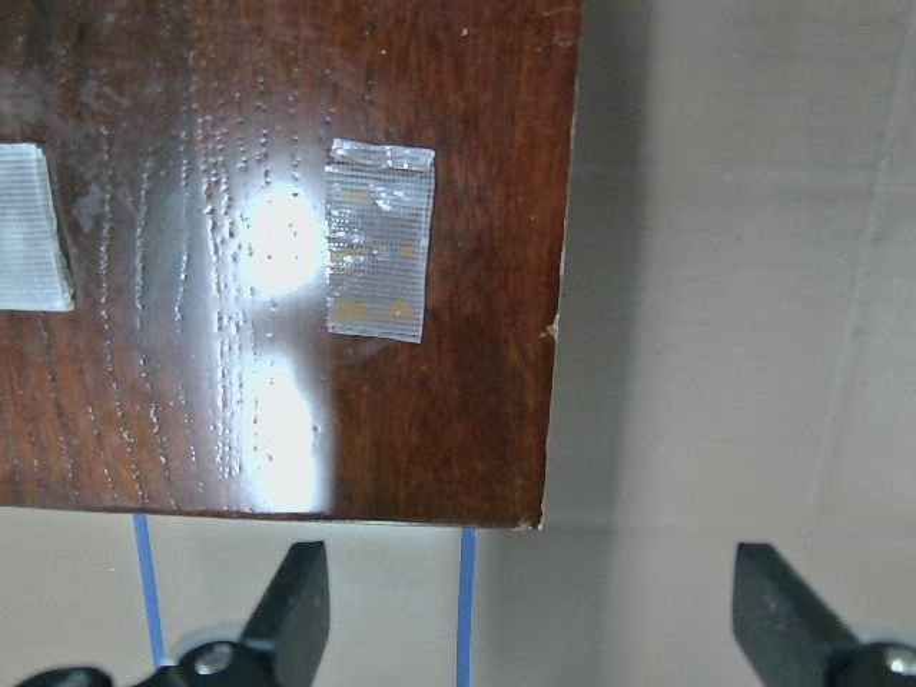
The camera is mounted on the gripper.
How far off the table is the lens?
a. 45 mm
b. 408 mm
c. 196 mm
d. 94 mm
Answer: b
